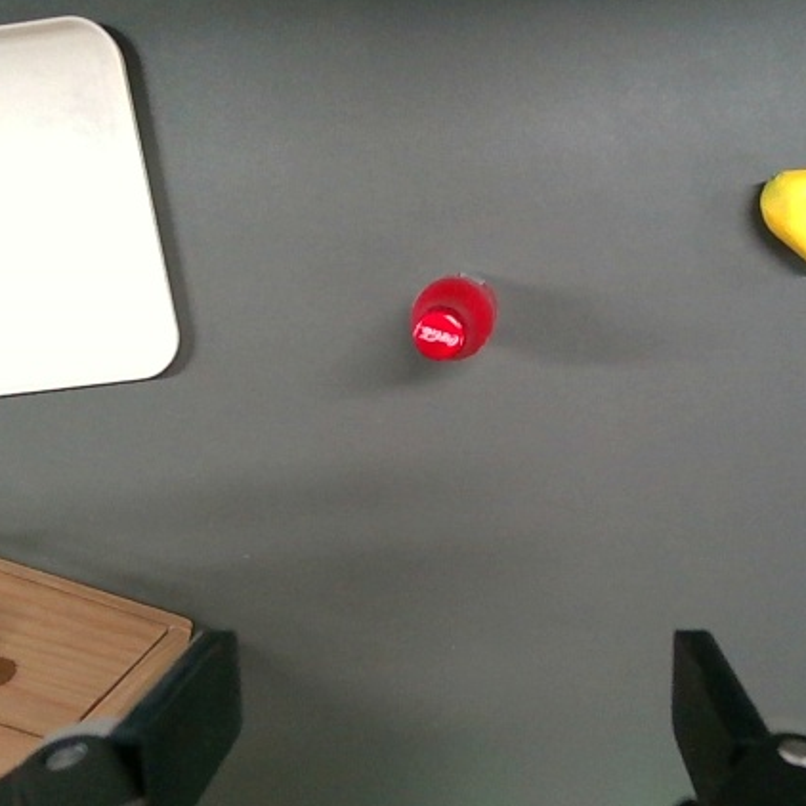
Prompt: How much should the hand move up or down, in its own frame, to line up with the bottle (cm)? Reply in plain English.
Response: Measured in the wrist cam image, the bottle's vertical distance from the end effector's aim line is 6.1 centimeters up.

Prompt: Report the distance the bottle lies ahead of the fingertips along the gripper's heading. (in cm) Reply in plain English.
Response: Along the gripper's pointing direction, the bottle lies ahead of the fingertips by 25.8 centimeters.

